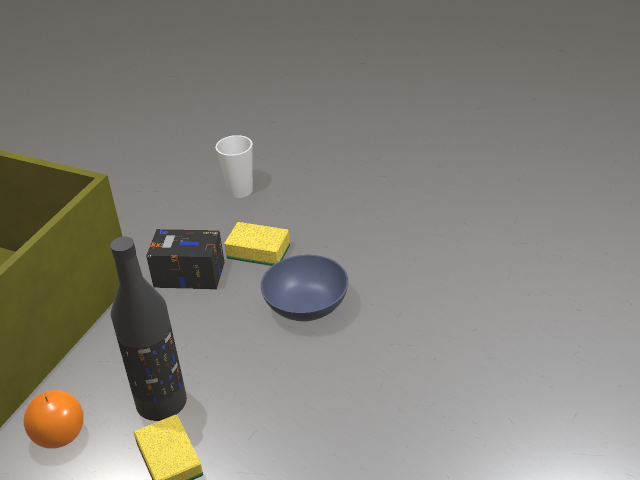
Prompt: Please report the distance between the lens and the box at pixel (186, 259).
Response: 1.55 m

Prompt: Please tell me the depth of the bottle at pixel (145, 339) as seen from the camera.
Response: 1.27 m

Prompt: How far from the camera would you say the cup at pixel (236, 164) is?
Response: 1.73 m

